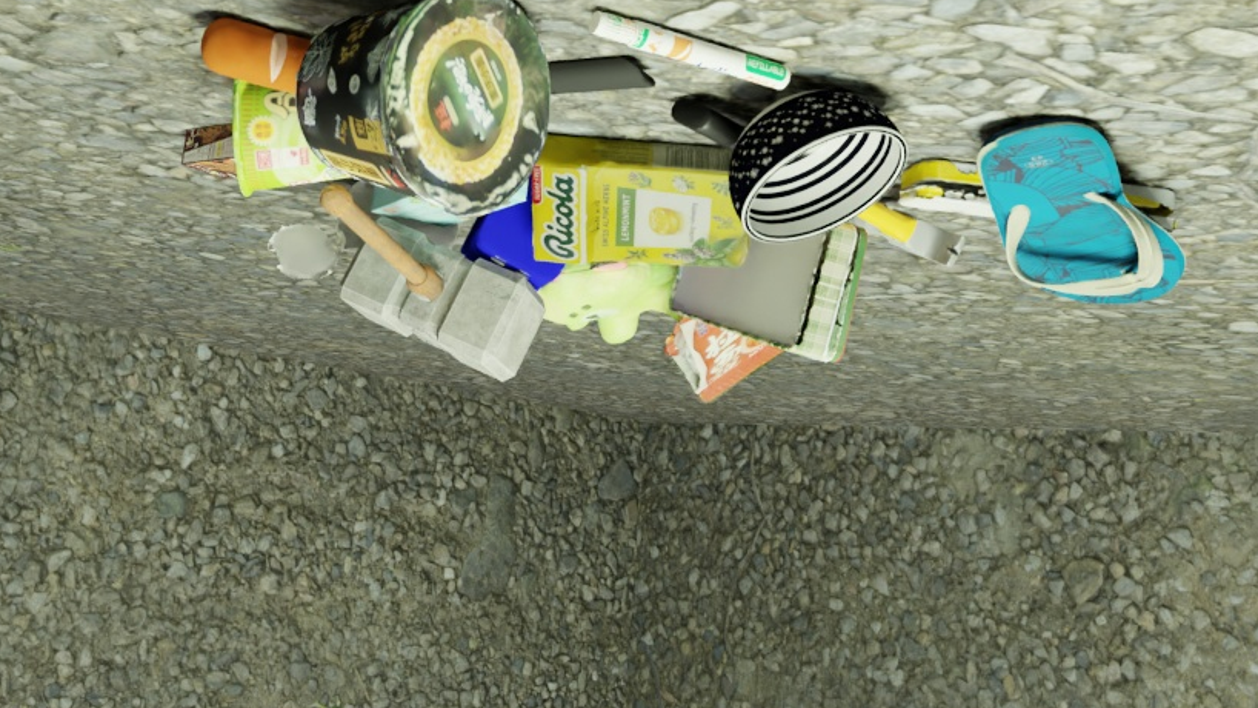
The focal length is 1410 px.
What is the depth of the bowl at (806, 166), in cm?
96.3
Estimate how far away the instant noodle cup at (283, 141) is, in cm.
103.3
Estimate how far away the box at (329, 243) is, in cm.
137.2
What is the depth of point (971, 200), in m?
1.091
